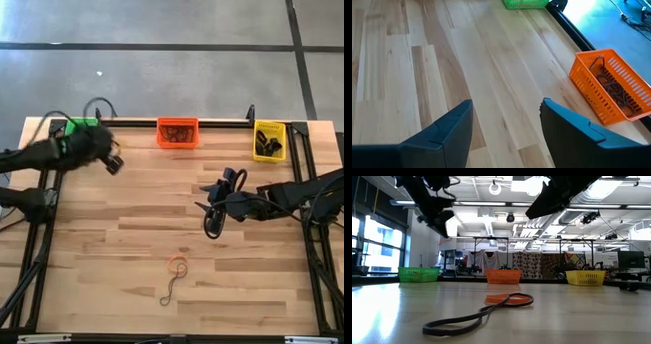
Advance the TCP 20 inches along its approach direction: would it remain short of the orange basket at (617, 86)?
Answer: No
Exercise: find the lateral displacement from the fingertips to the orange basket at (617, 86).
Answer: Right 10.2 inches
